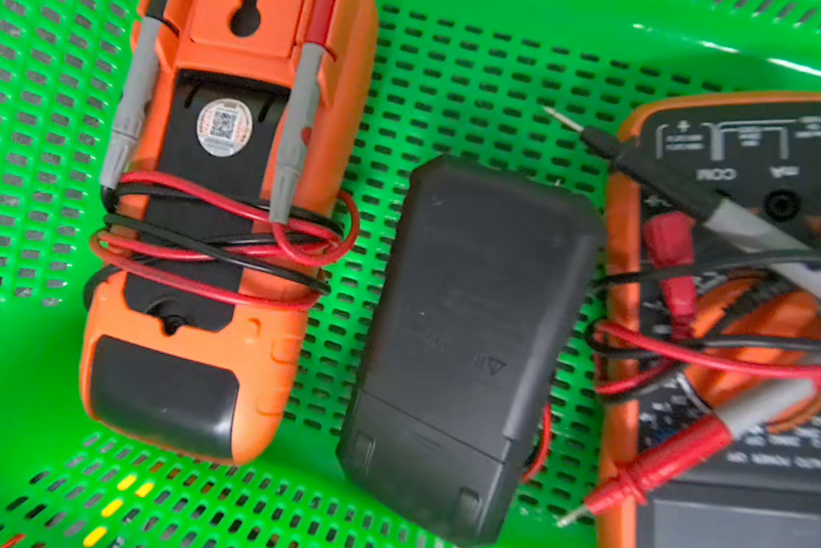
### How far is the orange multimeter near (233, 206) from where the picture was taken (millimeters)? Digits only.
166

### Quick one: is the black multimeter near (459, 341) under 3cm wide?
no

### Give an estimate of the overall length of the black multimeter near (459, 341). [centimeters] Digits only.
11.5

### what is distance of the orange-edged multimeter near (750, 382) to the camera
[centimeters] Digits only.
15.2

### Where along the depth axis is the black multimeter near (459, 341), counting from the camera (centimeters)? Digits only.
16.8

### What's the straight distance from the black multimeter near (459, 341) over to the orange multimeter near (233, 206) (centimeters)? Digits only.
8.5

